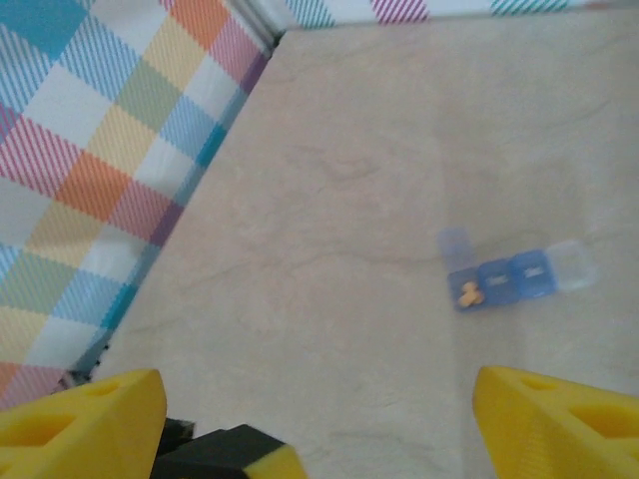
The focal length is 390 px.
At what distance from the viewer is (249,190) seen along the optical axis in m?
0.612

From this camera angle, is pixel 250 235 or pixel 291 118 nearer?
pixel 250 235

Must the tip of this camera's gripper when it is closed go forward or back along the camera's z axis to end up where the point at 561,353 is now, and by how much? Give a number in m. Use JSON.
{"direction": "forward", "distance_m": 0.233}

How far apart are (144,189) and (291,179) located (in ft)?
0.956

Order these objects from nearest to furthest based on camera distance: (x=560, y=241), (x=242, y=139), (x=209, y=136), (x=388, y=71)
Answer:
(x=560, y=241), (x=388, y=71), (x=242, y=139), (x=209, y=136)

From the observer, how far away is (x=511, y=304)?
359 millimetres

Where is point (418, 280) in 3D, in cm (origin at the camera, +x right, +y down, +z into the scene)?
(11.0, 4.2, 41.4)

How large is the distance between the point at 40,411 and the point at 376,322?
1.226 feet

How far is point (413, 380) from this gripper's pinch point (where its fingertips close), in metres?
0.317

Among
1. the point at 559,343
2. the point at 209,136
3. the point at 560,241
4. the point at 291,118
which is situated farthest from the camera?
the point at 209,136

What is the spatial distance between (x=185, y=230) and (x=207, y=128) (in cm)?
21.7

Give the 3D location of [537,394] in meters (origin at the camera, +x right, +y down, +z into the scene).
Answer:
(0.042, 0.029, 0.073)

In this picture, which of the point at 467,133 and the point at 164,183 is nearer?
the point at 467,133

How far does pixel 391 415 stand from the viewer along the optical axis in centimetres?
37.6

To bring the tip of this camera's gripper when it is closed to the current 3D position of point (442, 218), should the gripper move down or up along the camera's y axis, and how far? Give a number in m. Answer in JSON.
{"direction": "up", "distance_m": 0.060}

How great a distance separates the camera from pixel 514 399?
7.6cm

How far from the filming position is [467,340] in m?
0.367

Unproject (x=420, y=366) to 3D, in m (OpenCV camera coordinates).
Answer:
(0.103, 0.122, 0.380)

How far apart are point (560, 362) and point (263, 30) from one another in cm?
73.6

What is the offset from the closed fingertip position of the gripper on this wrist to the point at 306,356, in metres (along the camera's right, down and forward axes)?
(-0.012, 0.098, 0.356)

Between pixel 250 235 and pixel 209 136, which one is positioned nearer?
pixel 250 235

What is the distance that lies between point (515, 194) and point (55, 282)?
671 millimetres

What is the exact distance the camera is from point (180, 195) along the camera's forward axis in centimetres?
74.7

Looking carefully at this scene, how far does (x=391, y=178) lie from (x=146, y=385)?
17.06 inches

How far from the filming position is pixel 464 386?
0.354 metres

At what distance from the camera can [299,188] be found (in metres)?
0.557

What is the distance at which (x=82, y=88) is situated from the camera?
0.574 m
